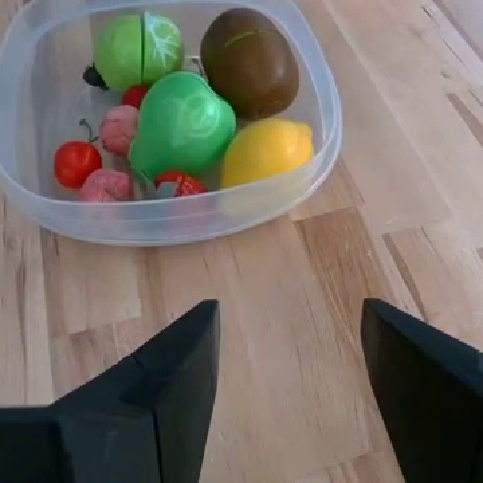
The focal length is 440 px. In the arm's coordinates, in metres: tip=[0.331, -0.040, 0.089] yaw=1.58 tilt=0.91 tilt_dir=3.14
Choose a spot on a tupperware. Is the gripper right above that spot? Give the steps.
Tupperware: at (42, 99)
Spot straight below the gripper: (273, 401)
Offset right in the image: about -0.144 m
Offset up in the image: about 0.177 m
Image right, in the arm's axes = (cos(yaw), sin(yaw)) = (cos(1.58), sin(1.58)) = (-0.009, 1.000)
Image up, in the arm's axes = (-sin(yaw), cos(yaw)) = (-1.000, -0.009)
Move = offset right * image right + offset up * image up = -0.144 * (-0.009, 1.000) + 0.177 * (-1.000, -0.009) = (-0.176, -0.146) m
Goal = tip + move = (0.331, -0.040) + (-0.176, -0.146) = (0.155, -0.186) m
Distance to move = sqrt((-0.176)^2 + (-0.146)^2) = 0.229 m
Lined up (within 0.02 m)? 0.229 >= 0.02, so no
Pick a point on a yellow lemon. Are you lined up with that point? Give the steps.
Yellow lemon: at (269, 149)
Spot straight below the gripper: (273, 401)
Offset right in the image: about -0.004 m
Offset up in the image: about 0.106 m
Image right, in the arm's axes = (cos(yaw), sin(yaw)) = (cos(1.58), sin(1.58)) = (-0.009, 1.000)
Image up, in the arm's axes = (-sin(yaw), cos(yaw)) = (-1.000, -0.009)
Move = offset right * image right + offset up * image up = -0.004 * (-0.009, 1.000) + 0.106 * (-1.000, -0.009) = (-0.106, -0.005) m
Goal = tip + move = (0.331, -0.040) + (-0.106, -0.005) = (0.225, -0.045) m
Distance to move = sqrt((-0.106)^2 + (-0.005)^2) = 0.106 m
Lined up (within 0.02 m)? 0.106 >= 0.02, so no
